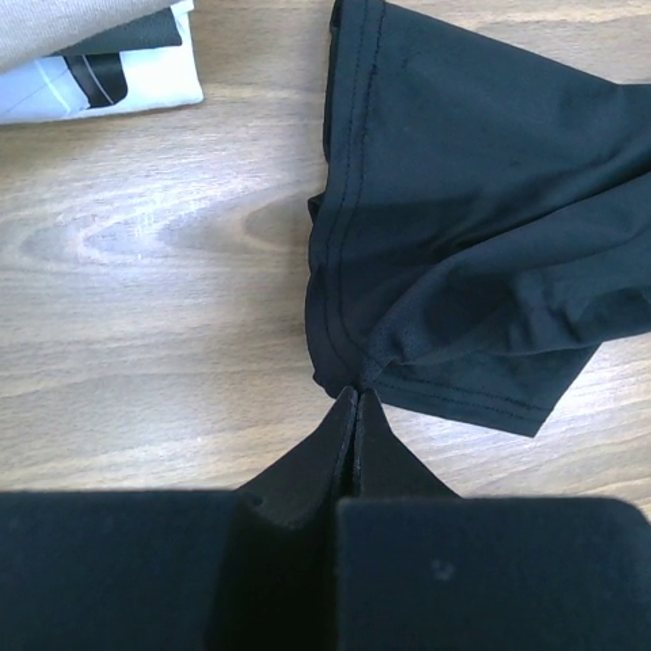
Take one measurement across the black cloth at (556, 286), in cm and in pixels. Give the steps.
Actual size ≈ 17.1 cm
Edge pixels: (540, 425), (583, 74)
Size in pixels = √((583 − 540)² + (425 − 74)²) = 354 px
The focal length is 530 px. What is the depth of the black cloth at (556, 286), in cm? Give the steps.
Depth = focal length × actual size ÷ size in pixels = 530 × 17.1 ÷ 354 = 25.6 cm
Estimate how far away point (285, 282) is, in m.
0.235
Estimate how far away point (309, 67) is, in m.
0.222
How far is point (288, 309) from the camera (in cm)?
23.7
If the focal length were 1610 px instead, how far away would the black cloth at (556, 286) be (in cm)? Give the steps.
Depth = focal length × actual size ÷ size in pixels = 1610 × 17.1 ÷ 354 = 77.8 cm
